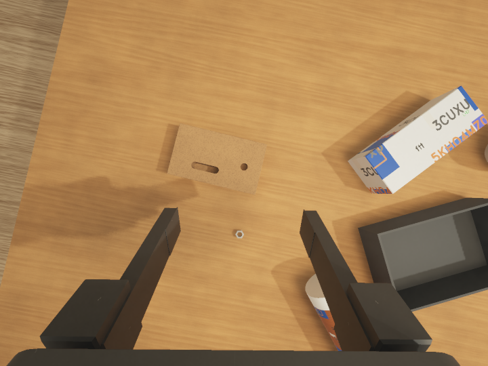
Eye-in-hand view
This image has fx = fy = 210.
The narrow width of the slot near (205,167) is 9mm.
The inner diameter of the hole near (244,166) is 9mm.
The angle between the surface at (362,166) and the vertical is 0°.
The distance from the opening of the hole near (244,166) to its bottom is 9mm.
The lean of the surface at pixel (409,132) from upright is 90°.
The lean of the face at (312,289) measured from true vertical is 0°.
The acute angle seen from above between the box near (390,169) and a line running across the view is 36°.
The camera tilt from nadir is 2°.
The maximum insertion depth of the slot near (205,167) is 17mm.
